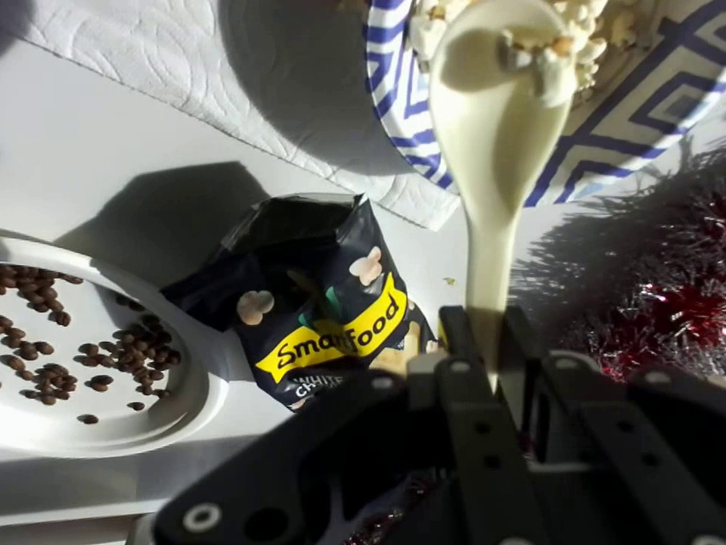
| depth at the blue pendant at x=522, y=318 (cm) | Can't see any blue pendant |
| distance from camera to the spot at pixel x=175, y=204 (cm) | 29.3 |
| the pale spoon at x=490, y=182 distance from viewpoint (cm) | 14.8 |
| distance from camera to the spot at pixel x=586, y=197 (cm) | 30.3 |
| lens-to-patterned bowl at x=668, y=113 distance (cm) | 21.4 |
